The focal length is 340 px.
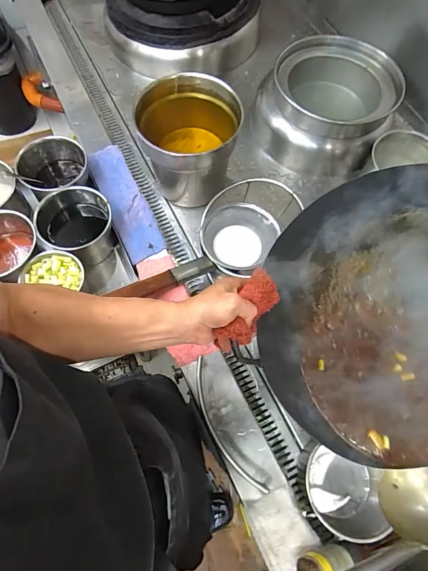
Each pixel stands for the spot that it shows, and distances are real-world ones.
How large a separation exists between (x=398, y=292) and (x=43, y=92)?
178.9cm

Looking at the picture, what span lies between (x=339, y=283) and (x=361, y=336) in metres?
0.10

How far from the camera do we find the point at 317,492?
66.8 centimetres

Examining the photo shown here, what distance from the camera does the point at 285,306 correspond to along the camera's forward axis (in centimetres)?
53.2

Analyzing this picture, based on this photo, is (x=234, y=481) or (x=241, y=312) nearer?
(x=241, y=312)

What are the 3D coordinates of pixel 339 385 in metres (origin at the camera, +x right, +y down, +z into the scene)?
(0.196, 0.158, 0.547)

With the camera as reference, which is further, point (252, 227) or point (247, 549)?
point (247, 549)

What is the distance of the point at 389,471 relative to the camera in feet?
1.89

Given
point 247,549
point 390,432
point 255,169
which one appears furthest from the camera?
point 247,549

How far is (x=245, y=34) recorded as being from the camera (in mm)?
1138

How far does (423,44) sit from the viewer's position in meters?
1.03

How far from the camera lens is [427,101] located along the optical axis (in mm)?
1088

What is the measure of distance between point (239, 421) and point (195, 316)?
295 millimetres

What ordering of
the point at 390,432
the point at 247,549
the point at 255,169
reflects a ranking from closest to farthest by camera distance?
the point at 390,432
the point at 255,169
the point at 247,549

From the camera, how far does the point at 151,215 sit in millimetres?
788

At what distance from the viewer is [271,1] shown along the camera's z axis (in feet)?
4.10

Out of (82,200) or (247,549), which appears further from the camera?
(247,549)

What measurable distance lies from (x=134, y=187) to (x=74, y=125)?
27.8 cm

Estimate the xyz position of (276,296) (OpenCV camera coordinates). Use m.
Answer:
(0.085, 0.016, 0.474)

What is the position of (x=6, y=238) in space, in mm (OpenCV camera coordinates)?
(-470, -105, 753)

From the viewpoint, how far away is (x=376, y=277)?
0.60 m

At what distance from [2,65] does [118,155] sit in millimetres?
1144
